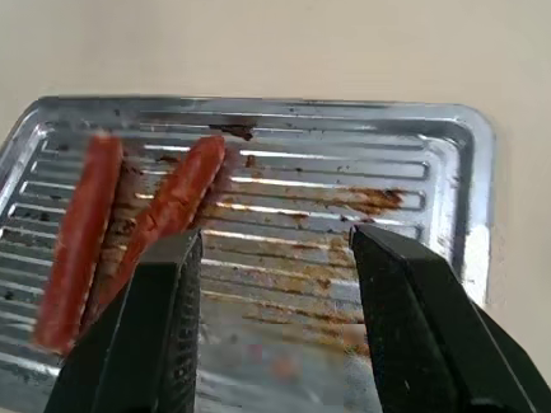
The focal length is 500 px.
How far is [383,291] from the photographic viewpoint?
0.269ft

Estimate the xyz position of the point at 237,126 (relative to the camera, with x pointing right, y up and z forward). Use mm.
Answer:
(-17, 35, 222)

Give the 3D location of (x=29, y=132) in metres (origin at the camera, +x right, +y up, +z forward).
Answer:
(-0.123, 0.037, 0.247)

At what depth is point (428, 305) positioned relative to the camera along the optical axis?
0.221ft

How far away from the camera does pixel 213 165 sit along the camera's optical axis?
20.8cm

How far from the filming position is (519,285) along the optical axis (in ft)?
0.562

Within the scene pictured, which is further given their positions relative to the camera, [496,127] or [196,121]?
[196,121]

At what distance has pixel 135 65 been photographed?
0.258 metres

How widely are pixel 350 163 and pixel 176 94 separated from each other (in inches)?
3.79

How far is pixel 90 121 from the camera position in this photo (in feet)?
0.794

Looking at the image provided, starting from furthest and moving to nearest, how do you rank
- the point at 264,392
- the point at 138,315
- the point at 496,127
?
the point at 496,127 > the point at 264,392 > the point at 138,315

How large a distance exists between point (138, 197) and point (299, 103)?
0.081 metres

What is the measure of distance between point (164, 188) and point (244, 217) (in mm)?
35

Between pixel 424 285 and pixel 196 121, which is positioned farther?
pixel 196 121

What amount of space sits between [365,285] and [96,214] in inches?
5.63

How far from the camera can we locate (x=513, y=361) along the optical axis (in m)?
0.062

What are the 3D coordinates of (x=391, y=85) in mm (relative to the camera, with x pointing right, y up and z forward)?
(49, 52, 217)

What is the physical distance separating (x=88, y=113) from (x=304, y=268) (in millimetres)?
135

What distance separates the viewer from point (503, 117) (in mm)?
198

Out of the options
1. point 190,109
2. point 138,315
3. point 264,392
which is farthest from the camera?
point 190,109

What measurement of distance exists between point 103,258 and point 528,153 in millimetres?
171

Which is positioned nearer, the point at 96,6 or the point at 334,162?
the point at 334,162

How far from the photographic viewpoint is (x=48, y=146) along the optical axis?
0.791ft
